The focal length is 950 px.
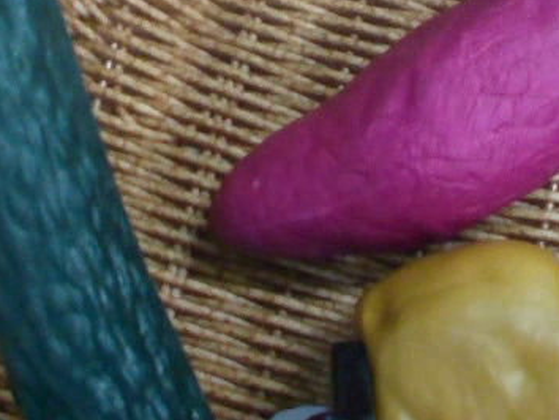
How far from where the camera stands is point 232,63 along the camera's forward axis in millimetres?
262

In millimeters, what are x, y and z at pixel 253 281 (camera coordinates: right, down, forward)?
(-7, 19, 252)

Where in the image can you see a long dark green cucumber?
[8,158]

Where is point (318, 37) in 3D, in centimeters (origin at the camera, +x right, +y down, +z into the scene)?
(1.1, -4.7, 25.9)

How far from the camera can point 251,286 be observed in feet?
0.83

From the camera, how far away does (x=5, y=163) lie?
0.17m

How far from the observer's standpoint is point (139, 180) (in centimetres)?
26.0

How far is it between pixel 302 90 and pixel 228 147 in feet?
0.08

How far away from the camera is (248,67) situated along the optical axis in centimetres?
26.1

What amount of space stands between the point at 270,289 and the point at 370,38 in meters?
0.07

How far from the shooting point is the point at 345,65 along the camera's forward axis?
25.7cm

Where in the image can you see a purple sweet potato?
(450, 116)

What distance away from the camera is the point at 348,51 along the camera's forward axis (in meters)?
0.26

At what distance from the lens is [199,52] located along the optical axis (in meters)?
0.26

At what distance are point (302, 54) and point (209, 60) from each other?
26mm
